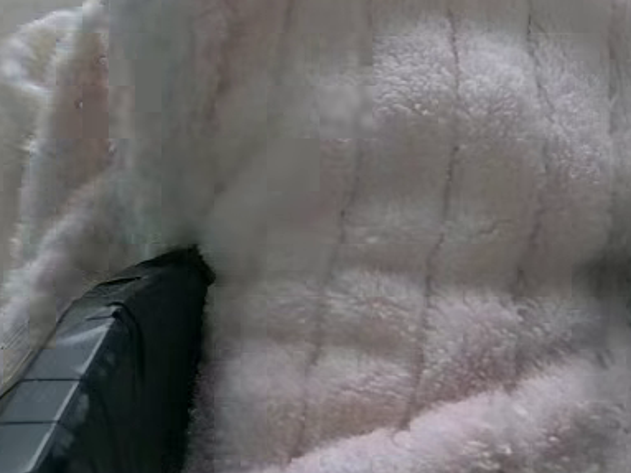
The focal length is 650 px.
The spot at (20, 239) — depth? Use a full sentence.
Relative to the camera, the spot at (20, 239) sits at a depth of 9.8 cm.
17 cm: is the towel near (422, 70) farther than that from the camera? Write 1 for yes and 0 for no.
0
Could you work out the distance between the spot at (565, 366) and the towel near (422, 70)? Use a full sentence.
The direct distance between the spot at (565, 366) and the towel near (422, 70) works out to 4.3 cm.
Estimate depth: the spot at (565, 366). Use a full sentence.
Looking through the camera, the spot at (565, 366) is about 8.1 cm away.
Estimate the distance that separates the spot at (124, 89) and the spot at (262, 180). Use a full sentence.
As the crow flies, the spot at (124, 89) to the spot at (262, 180) is 2.2 cm.
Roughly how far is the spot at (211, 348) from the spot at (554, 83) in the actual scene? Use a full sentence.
The straight-line distance between the spot at (211, 348) and the spot at (554, 83) is 6.0 cm.
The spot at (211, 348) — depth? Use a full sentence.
The image puts the spot at (211, 348) at a depth of 8.9 cm.
